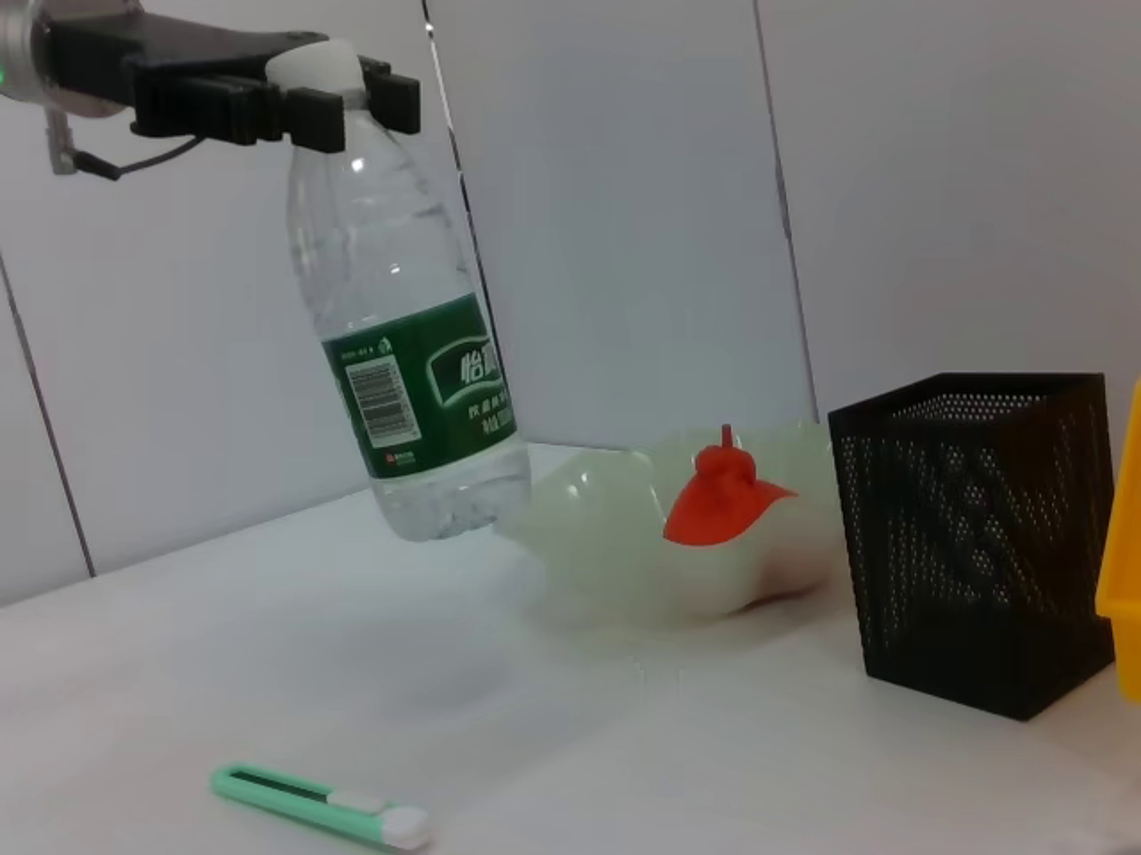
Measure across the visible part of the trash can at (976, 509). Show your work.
Real size ≈ 13.6 cm
Edges: (964, 374), (996, 713)
Apparent size = √((996 − 964)² + (713 − 374)²) = 341 px
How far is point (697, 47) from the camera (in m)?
0.75
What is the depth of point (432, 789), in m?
0.41
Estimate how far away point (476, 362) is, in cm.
42.0
